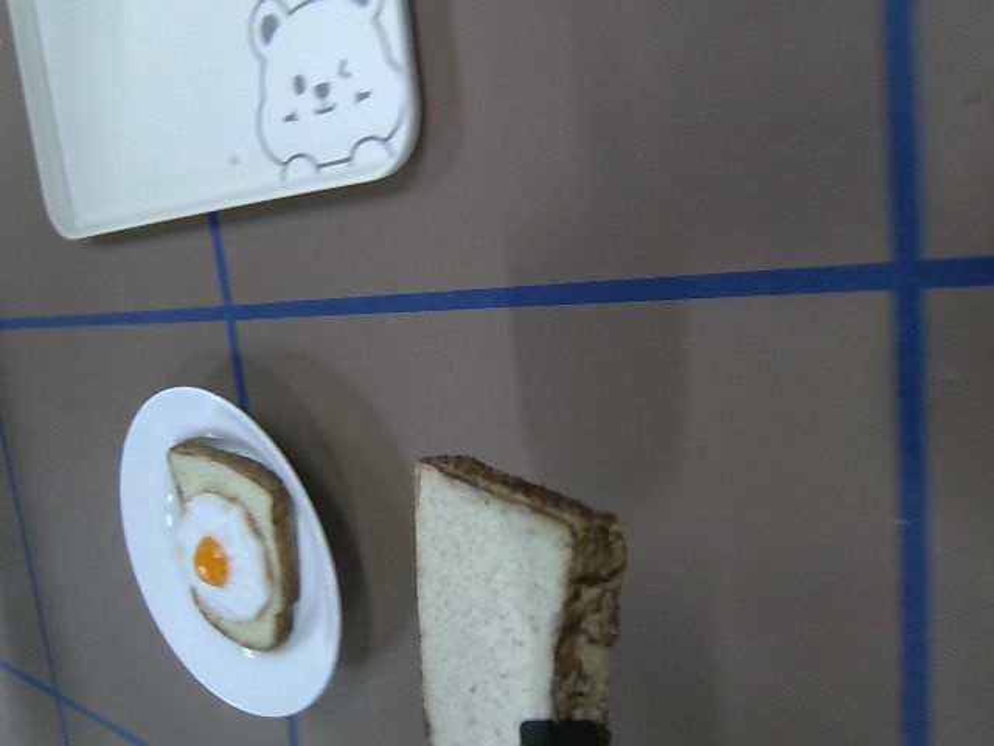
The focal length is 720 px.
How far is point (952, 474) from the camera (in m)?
0.257
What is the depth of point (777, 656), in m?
0.305
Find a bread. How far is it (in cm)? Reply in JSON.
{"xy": [519, 563], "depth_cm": 17.6}
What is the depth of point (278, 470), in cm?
43.6
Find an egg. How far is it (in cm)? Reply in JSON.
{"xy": [222, 550], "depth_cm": 47.0}
